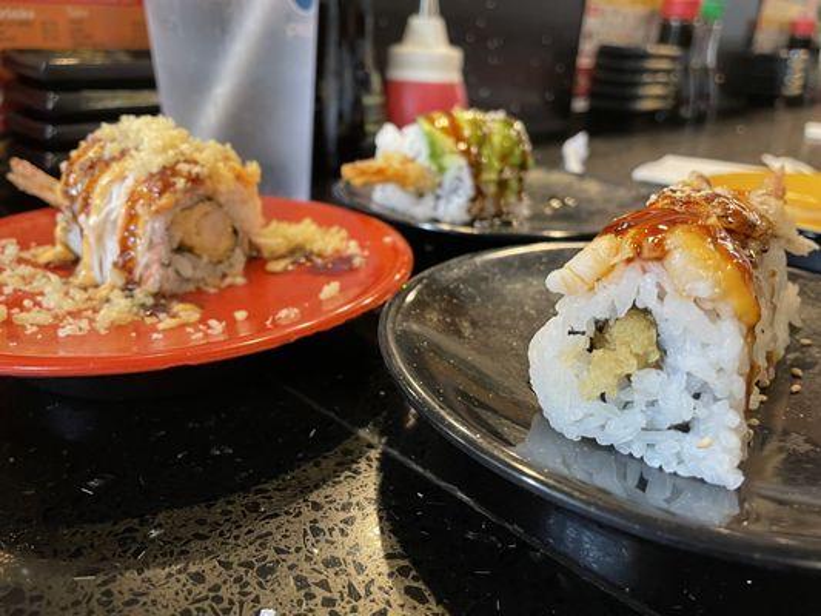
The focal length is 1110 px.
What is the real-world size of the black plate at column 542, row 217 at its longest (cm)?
14.0
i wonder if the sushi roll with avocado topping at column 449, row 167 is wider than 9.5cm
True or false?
False.
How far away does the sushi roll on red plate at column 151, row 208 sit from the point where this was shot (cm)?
38.2
